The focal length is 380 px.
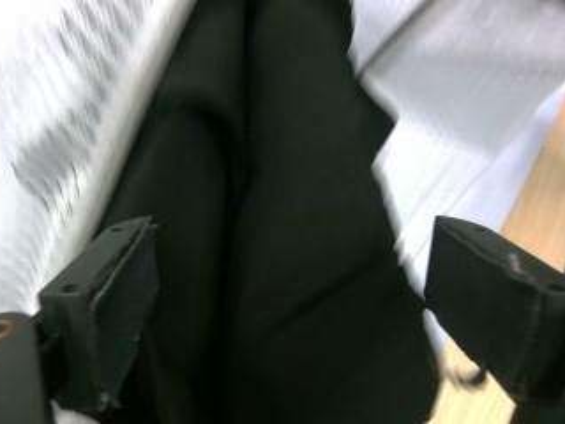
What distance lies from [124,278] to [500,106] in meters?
0.281

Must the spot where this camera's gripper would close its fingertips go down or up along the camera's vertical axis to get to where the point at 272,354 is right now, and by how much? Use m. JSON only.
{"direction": "down", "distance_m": 0.035}

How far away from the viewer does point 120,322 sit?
7.4 cm

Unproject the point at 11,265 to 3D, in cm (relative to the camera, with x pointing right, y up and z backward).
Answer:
(-12.4, -2.5, -16.8)

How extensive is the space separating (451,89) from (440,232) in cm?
21.0

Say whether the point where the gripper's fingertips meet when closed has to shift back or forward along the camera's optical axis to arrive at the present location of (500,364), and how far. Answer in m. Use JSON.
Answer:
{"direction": "back", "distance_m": 0.037}

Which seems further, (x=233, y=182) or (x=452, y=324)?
(x=233, y=182)

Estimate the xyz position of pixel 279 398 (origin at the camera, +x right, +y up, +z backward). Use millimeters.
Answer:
(-1, -55, -113)

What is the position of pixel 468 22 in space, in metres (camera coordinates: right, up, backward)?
(0.141, 0.144, -0.297)

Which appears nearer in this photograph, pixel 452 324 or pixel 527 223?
pixel 452 324

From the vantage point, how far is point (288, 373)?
4.44 inches

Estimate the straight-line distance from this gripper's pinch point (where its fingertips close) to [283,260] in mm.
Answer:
13

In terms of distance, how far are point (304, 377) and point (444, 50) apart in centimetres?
26.0

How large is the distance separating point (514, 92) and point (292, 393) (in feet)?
0.890

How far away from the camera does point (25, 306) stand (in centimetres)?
16.3

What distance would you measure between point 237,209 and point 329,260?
0.048 meters

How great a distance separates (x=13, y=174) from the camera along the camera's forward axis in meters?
0.184

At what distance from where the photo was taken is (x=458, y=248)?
88 mm

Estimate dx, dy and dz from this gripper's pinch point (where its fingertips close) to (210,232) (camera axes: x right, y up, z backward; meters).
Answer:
(-0.029, 0.000, -0.019)

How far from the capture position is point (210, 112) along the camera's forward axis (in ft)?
0.466

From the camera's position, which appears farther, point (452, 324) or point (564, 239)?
point (564, 239)

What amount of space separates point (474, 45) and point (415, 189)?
139 millimetres

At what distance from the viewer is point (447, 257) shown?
92 mm

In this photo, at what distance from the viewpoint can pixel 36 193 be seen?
7.20 inches

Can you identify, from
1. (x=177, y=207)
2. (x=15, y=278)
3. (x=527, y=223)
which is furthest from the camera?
(x=527, y=223)

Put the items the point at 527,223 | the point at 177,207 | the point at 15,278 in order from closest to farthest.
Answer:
the point at 177,207 → the point at 15,278 → the point at 527,223

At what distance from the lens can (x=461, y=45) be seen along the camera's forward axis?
0.938 feet
